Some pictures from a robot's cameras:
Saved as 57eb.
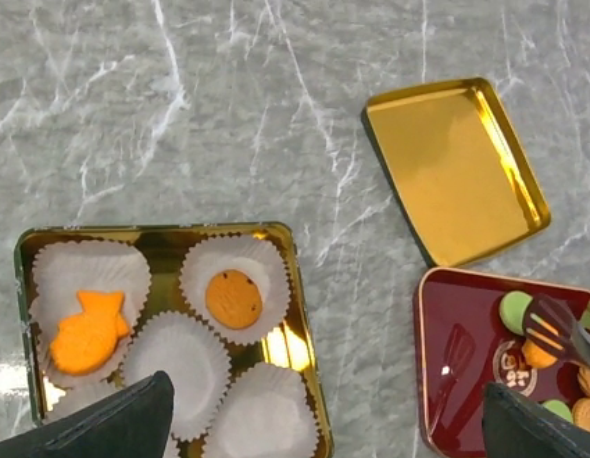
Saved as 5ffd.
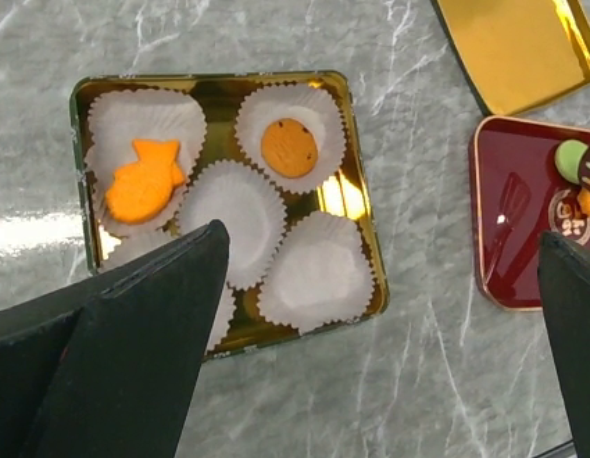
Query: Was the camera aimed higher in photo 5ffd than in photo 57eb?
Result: no
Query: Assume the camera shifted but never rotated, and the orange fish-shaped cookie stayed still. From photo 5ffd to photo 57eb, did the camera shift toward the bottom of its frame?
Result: no
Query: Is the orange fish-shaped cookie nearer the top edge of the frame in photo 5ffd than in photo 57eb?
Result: yes
